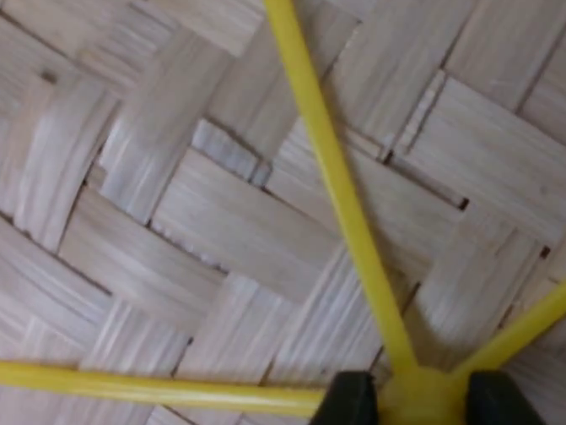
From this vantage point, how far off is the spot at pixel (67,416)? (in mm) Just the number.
140

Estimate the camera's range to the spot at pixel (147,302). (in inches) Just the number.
5.2

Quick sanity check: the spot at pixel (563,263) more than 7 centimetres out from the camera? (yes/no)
yes

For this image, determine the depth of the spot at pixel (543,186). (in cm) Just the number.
11.5

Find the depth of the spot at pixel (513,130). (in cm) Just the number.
11.5

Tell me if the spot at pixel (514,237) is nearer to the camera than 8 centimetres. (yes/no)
no

